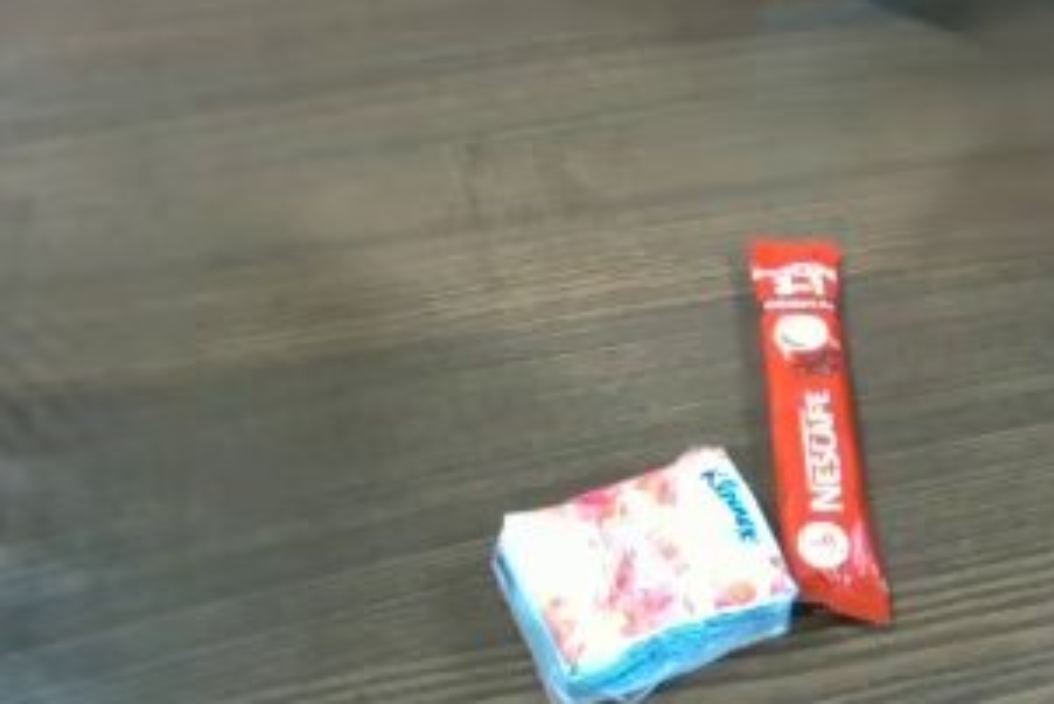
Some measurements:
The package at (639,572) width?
0.071 meters.
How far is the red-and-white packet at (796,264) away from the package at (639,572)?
0.152 meters.
